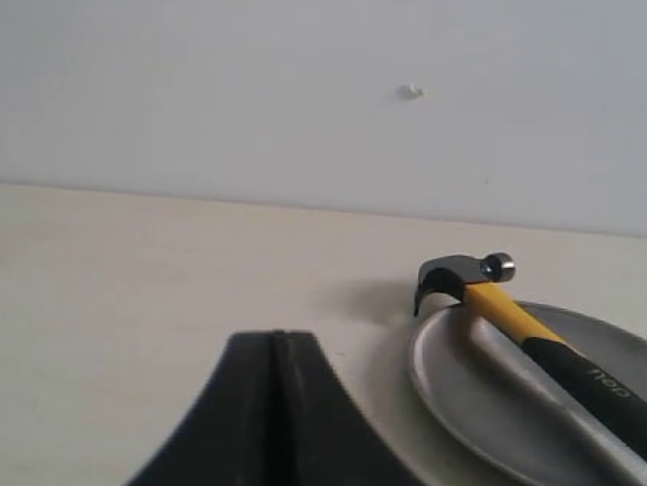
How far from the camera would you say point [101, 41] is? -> 619 mm.
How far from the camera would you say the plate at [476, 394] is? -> 491 mm.
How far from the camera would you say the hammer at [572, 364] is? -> 476 mm.
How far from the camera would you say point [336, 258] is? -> 636 mm.
